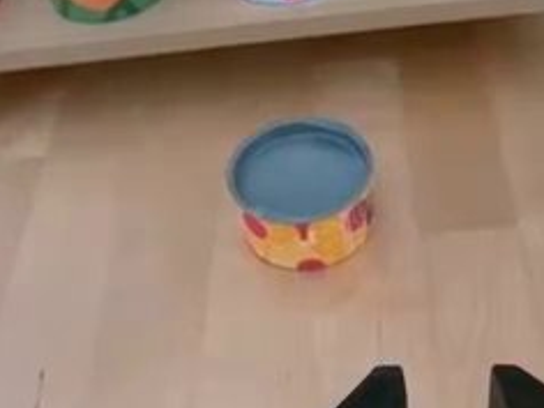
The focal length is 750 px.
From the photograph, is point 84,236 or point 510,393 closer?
point 510,393

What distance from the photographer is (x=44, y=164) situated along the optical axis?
1.365 ft

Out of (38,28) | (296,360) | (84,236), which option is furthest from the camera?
(38,28)

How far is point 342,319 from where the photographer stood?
319 millimetres

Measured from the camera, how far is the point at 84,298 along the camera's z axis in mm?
350

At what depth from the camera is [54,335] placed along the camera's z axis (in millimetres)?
338

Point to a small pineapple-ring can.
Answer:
(303, 194)

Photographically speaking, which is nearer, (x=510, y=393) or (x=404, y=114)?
(x=510, y=393)

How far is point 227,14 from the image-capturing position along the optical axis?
1.321 feet

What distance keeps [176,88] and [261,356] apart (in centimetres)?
19.0

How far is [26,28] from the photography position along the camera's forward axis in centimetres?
41.8

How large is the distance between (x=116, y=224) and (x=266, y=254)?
0.269 feet

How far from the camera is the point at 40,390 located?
32.0 cm

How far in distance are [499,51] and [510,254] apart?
0.149 m

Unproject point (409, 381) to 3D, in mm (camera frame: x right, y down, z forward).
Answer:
(56, 72, 294)

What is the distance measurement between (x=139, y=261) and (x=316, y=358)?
10.2cm

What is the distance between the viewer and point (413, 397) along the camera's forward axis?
0.288 meters

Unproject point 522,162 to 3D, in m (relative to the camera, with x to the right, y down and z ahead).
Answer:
(0.126, -0.021, 0.364)
